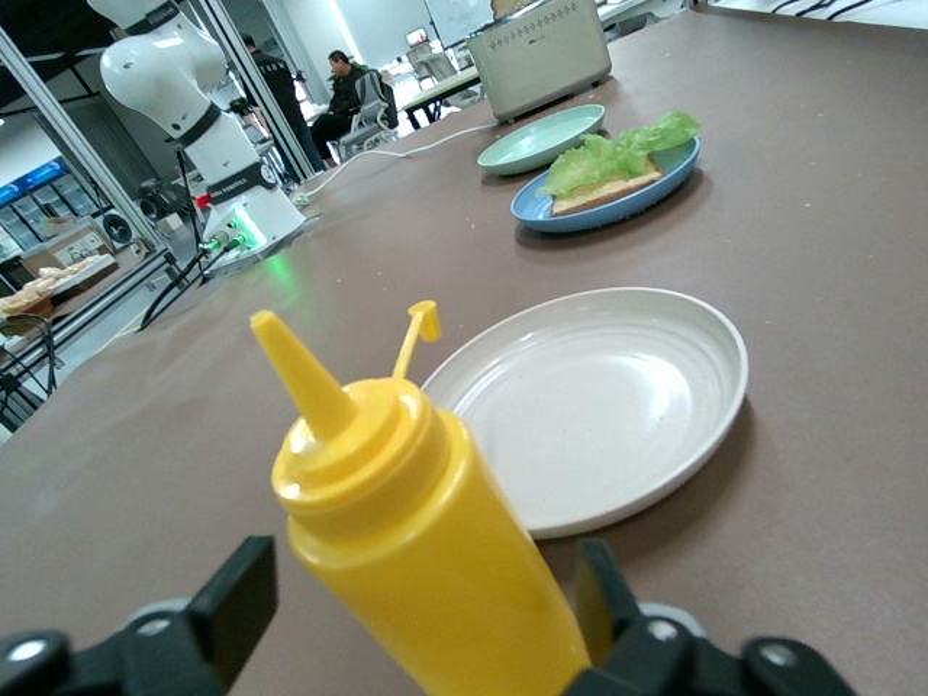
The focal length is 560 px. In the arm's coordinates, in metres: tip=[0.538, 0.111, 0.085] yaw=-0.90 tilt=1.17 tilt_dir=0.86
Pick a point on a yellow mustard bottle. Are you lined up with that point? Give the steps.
Yellow mustard bottle: pixel (422, 551)
Where the gripper would land if it went straight down: below the picture
Gap right in the picture ≈ 0.021 m
Gap up in the picture ≈ -0.037 m (measured parallel to the ground, though from here the point appears above the landing spot)
Picture right, in the arm's axes = (cos(yaw), sin(yaw)) = (cos(-0.90), sin(-0.90)) = (0.622, -0.783)
Picture up, in the arm's axes = (-sin(yaw), cos(yaw)) = (0.783, 0.622)
Move = gap right × picture right + gap up × picture up = 0.021 × (0.622, -0.783) + (-0.037) × (0.783, 0.622) = (-0.016, -0.039) m
Target = tip + move = (0.538, 0.111) + (-0.016, -0.039) = (0.522, 0.072) m
Length of the move = √((-0.016)² + (-0.039)²) = 0.042 m
Lined up (within 0.02 m)? 0.042 ≥ 0.02, so no
